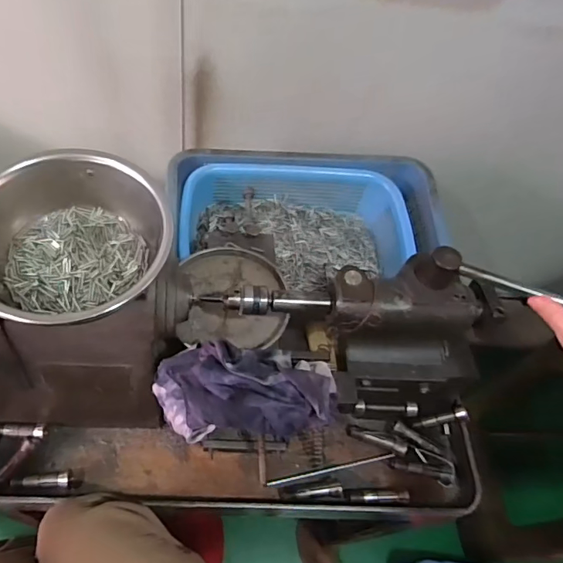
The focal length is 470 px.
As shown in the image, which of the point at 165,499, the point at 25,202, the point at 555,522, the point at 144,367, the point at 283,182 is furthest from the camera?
the point at 555,522

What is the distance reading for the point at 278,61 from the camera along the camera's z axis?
0.753m

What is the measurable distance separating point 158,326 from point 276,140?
490mm

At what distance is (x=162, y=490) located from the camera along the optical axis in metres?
0.608

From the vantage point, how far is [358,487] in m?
0.643

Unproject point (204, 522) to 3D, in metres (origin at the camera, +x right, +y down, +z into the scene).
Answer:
(-0.144, 0.443, 0.835)

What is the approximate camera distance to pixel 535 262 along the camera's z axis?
50.52 inches

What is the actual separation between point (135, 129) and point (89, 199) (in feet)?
1.541

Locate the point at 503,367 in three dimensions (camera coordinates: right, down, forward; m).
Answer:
(0.520, 0.209, 1.212)

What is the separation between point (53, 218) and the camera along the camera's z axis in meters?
0.449

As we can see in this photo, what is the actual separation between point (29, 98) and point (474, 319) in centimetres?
78.5

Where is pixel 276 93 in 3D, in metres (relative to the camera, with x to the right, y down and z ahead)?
(-0.014, -0.300, 0.788)

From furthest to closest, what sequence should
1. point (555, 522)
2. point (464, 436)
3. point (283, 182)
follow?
point (555, 522), point (283, 182), point (464, 436)

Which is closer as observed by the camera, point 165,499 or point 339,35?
point 165,499

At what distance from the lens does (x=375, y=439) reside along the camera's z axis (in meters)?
0.668

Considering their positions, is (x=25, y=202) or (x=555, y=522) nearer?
(x=25, y=202)

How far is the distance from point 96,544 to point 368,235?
2.012 ft

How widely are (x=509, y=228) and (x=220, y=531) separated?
37.61 inches

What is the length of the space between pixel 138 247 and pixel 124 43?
0.448 metres

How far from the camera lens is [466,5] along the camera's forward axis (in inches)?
28.22

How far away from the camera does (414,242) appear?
747 millimetres

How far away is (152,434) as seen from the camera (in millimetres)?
632

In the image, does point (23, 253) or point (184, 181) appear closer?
point (23, 253)
